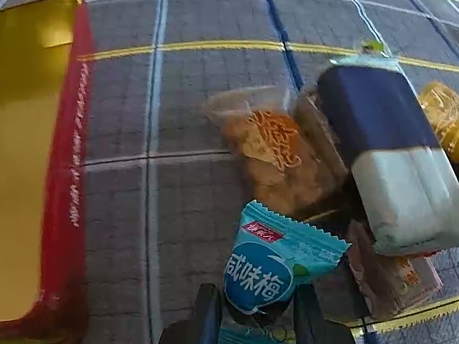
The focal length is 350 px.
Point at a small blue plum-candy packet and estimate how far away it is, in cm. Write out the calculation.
Position in the image: (280, 253)
Opposite edges: (259, 310), (298, 222)
Span in pixels = sqrt((298 - 259)**2 + (310 - 222)**2) = 96 px
Physical span ~ 3.2 cm
Distance from the camera = focal length * physical span / span in pixels = 350 * 3.2 / 96 = 11.7 cm
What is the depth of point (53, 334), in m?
0.116
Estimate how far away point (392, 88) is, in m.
0.178
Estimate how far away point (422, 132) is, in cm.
16.4
